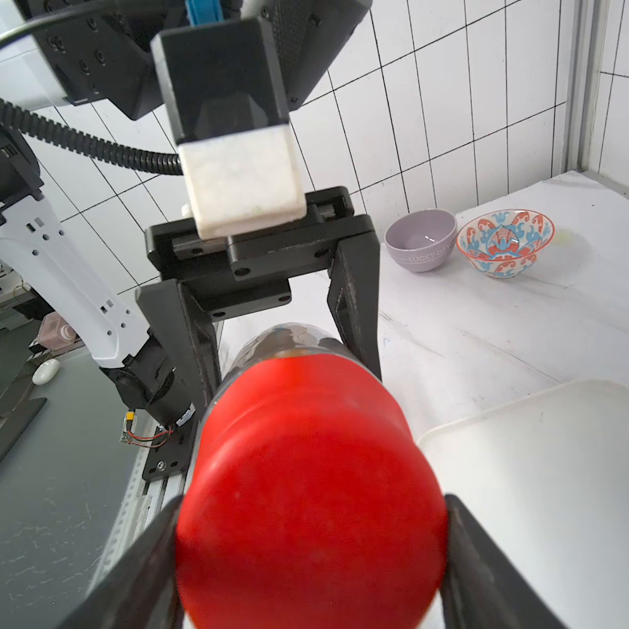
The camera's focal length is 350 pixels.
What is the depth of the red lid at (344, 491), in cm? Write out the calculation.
True span ≈ 5.7 cm
Opposite edges: (187, 491), (440, 491)
Span in pixels = 440 - 187 = 253 px
Distance = focal length * true span / span in pixels = 350 * 5.7 / 253 = 7.9 cm
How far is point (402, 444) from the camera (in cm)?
7.9
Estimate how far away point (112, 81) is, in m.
0.196
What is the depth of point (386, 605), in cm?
8.0
